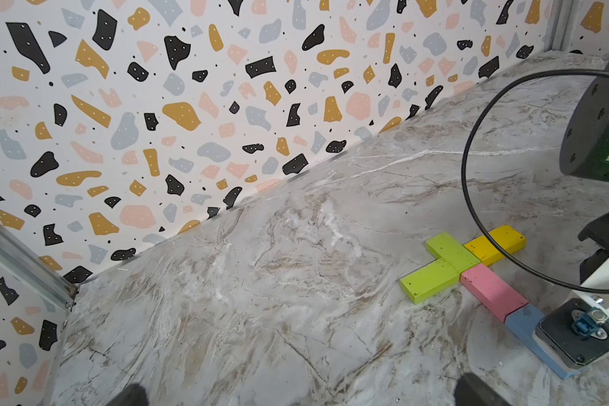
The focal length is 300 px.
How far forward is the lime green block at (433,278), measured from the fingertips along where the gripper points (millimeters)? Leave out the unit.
218
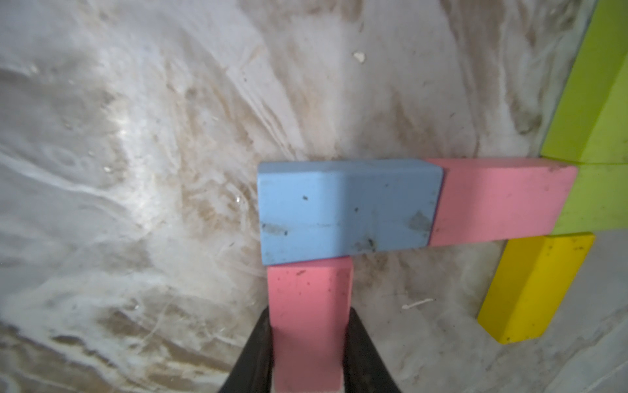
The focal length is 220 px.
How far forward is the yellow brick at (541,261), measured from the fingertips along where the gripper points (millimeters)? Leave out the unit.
16
